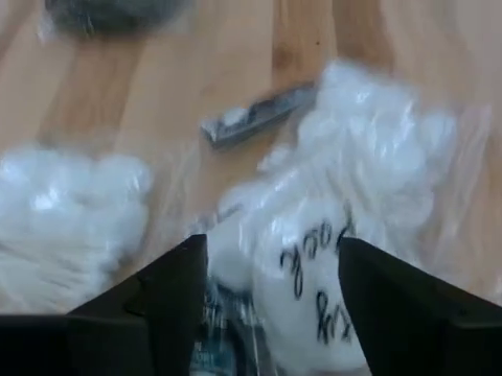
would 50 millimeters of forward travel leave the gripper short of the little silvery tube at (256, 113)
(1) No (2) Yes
(2) Yes
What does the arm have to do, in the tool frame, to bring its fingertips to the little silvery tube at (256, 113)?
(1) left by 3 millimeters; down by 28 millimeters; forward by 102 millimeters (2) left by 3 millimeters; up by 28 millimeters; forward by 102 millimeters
(2) left by 3 millimeters; up by 28 millimeters; forward by 102 millimeters
